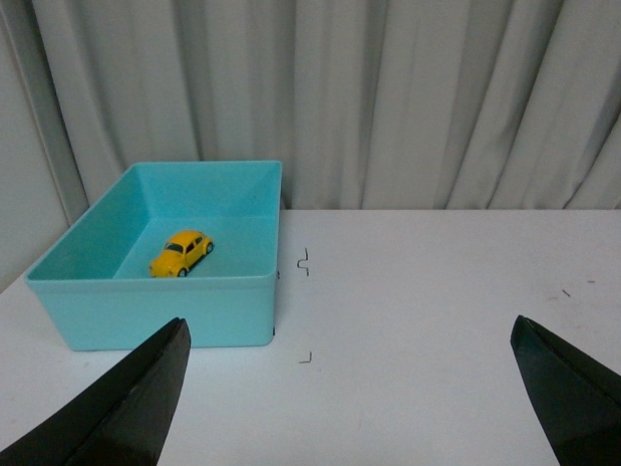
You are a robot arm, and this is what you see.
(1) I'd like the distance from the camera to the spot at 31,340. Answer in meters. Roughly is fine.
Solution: 0.44 meters
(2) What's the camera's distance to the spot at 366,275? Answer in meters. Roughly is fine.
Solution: 0.55 meters
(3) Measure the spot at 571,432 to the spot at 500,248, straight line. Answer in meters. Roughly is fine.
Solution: 0.59 meters
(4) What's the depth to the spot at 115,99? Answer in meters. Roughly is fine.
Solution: 0.57 meters
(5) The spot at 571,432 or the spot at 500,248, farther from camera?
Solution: The spot at 500,248
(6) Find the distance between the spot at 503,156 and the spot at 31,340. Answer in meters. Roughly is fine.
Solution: 0.69 meters
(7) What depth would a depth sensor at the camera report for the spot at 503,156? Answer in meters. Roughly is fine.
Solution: 0.64 meters
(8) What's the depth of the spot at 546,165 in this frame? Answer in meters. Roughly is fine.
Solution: 0.63 meters
